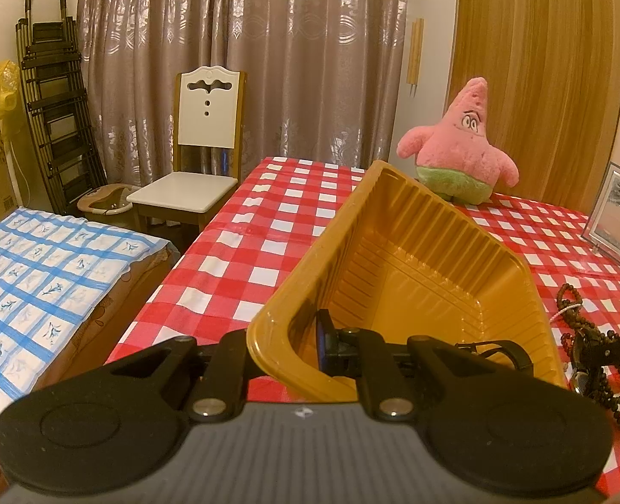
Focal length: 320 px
(1) What depth would a depth sensor at the camera report for the blue checked bed cover at (33, 288) (mm)? Digits only.
Solution: 587
(2) Work out which of the gold plastic tray at (401, 241) and the white chair at (200, 155) is closer to the camera.
Solution: gold plastic tray
(3) How far do you reckon the spot at (263, 346) is from the white chair at (200, 155) (mm)? Digits only.
Solution: 1588
(4) What is the Euclidean distance between the gold plastic tray at (401, 241) and the blue checked bed cover at (33, 288) (mm)? Digits only.
Solution: 856
(5) Let me know the depth of the spot at (67, 30). (Unit: mm) Digits only.
Solution: 1129
